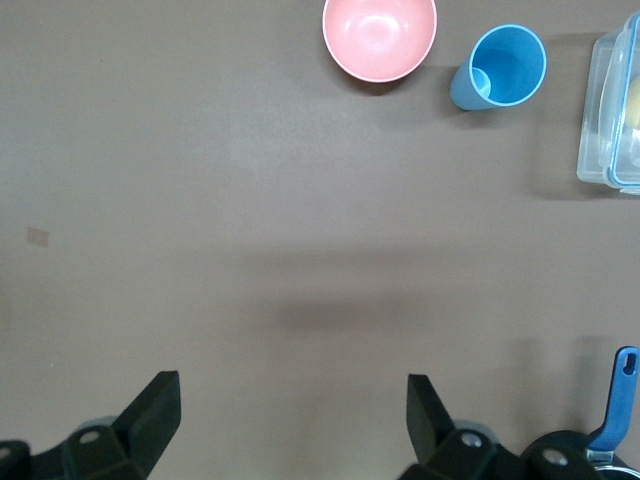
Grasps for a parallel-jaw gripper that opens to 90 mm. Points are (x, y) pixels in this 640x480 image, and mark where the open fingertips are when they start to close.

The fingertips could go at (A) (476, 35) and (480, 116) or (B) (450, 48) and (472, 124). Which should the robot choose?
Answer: A

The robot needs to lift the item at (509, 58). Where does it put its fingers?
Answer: [[478, 36], [515, 107]]

